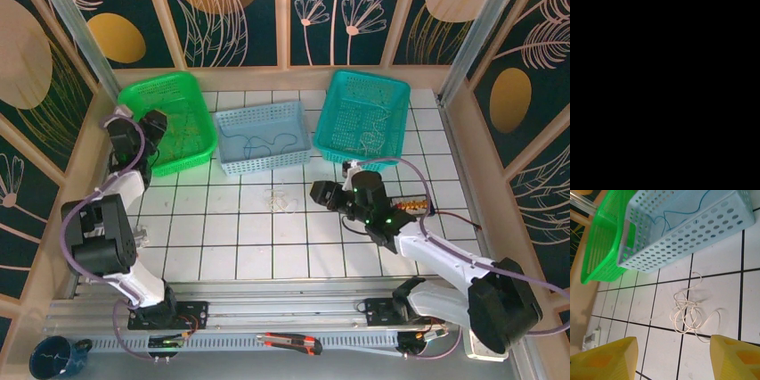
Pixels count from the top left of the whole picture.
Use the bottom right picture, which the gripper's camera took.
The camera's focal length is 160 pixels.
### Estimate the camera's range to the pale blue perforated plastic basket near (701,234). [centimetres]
That's 25.2 cm.

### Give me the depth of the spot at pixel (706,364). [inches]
It's roughly 8.9 in from the lens.

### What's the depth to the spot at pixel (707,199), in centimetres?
32.1 cm, roughly.

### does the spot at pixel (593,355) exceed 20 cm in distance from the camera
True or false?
False.

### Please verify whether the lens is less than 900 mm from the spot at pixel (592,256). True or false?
True.

